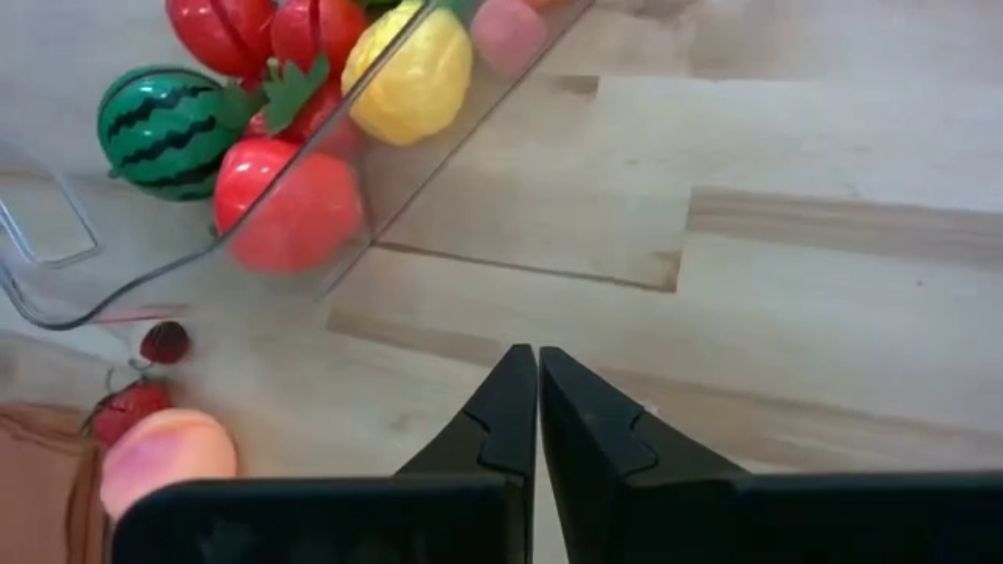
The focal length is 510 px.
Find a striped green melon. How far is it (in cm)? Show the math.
Pixel: (165, 133)
Opposite edges: (138, 186), (193, 70)
Apparent size = sqrt((193 - 138)^2 + (186 - 70)^2) = 128 px
Real size: about 5.9 cm
Depth = focal length * real size / apparent size = 510 * 5.9 / 128 = 23.5 cm
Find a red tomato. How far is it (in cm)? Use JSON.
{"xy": [304, 221], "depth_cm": 20.8}
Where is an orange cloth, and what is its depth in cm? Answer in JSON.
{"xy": [54, 524], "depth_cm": 27.0}
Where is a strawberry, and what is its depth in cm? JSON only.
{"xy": [141, 400], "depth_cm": 26.0}
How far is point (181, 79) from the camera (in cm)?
22.8
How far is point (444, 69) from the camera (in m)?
0.20
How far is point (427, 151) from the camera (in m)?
0.24
